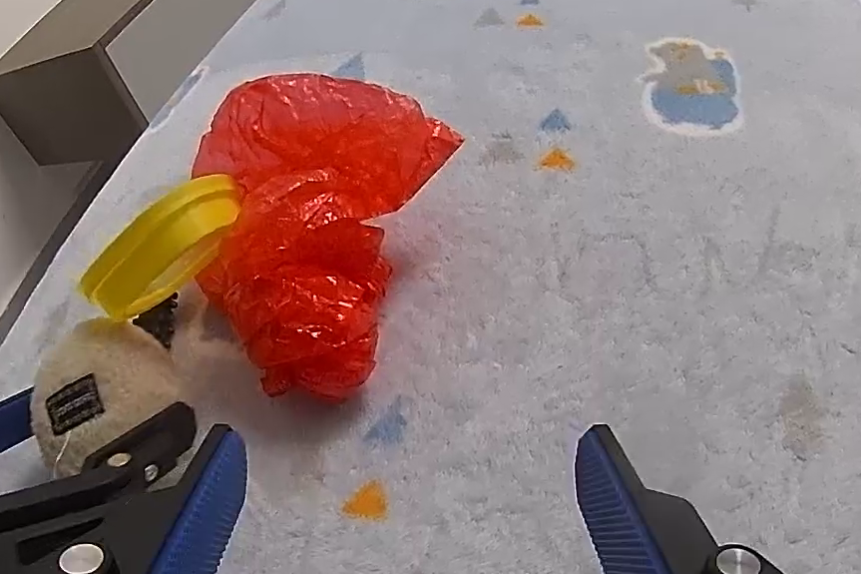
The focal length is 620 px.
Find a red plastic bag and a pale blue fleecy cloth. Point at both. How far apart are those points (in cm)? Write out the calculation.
Red plastic bag: at (320, 154), depth ≈ 21.8 cm
Pale blue fleecy cloth: at (781, 204), depth ≈ 23.1 cm
Gap across the image ≈ 19.5 cm
Depth gap = 23.1 - 21.8 = 1.3 cm
Straight-line distance = √(gap across the image² + depth gap²) = √(19.5² + 1.3²) = 19.5 cm
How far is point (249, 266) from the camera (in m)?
0.21
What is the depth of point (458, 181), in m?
0.28
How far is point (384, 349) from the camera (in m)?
0.24
